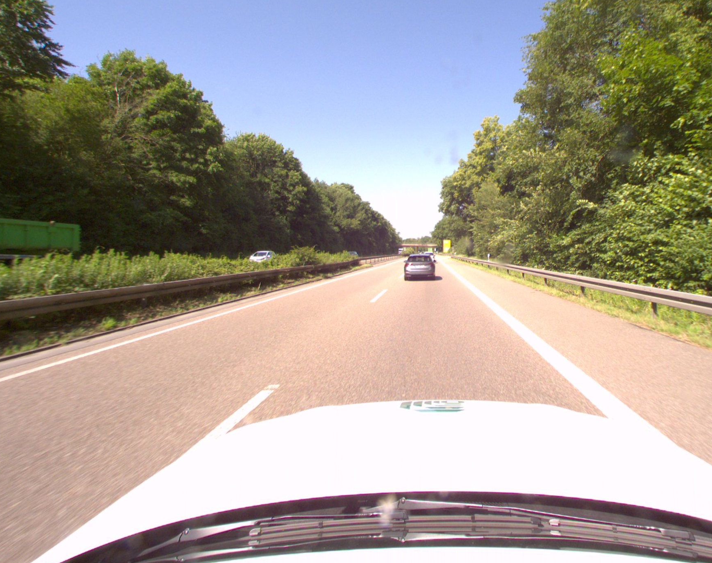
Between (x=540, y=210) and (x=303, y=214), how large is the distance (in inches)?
2311

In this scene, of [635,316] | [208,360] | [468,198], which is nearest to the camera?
[208,360]

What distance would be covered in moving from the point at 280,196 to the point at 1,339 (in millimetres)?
62111

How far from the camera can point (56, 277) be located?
28.8ft

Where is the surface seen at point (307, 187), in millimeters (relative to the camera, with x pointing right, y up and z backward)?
(-7898, 16241, -70813)

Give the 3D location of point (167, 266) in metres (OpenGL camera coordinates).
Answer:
(-5.17, 0.46, -12.40)

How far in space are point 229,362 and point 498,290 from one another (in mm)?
10867

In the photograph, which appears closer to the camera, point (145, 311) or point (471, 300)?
point (145, 311)

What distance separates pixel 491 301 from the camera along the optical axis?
37.9 ft

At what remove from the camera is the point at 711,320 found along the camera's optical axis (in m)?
6.57

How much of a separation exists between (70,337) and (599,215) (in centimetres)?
1658

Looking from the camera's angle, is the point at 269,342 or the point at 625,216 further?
the point at 625,216

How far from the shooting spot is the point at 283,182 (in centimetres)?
6677

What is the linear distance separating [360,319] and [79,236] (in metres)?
14.9

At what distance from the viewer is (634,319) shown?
751cm

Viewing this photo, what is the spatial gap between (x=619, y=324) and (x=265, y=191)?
6710cm

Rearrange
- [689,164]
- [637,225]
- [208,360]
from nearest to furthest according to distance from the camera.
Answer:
[208,360]
[689,164]
[637,225]

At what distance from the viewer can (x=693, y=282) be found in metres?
6.75

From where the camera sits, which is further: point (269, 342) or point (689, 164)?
point (689, 164)

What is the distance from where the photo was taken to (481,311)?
9.64 metres

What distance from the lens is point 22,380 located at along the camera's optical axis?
19.2 ft

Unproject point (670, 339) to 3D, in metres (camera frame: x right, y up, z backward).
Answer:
(5.17, -0.98, -5.80)

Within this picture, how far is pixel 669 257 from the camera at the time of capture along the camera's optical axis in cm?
907
